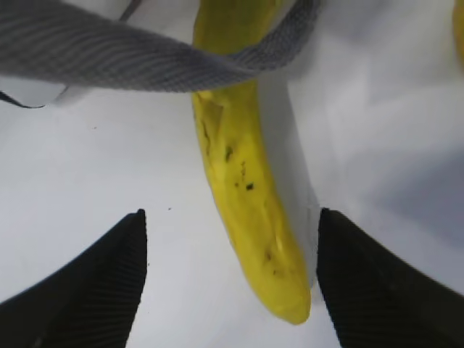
How far past the fingertips, in the pointing direction, is the banana at <238, 167>?
Answer:
about 51 millimeters
Find the gripper displacement, left-right and up-down in the camera view, that aligns it with the banana at <238, 167>.
Answer:
right: 5 millimeters, up: 1 millimeter
